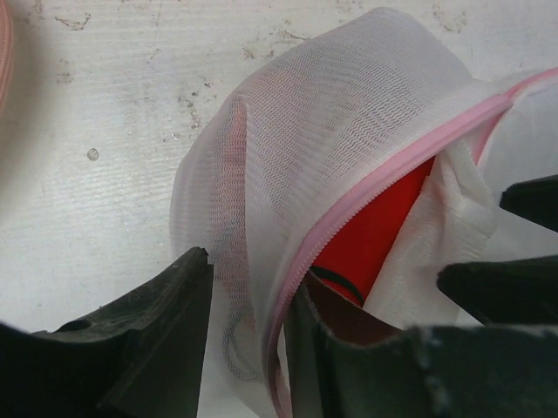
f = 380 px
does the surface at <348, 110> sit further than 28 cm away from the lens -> no
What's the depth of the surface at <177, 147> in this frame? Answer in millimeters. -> 217 mm
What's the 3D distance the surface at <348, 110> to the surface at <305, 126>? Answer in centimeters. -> 1.4 cm
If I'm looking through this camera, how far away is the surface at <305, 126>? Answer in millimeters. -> 122 mm
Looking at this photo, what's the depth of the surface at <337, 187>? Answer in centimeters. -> 10.4 cm
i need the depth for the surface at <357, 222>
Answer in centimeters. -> 18.8 cm
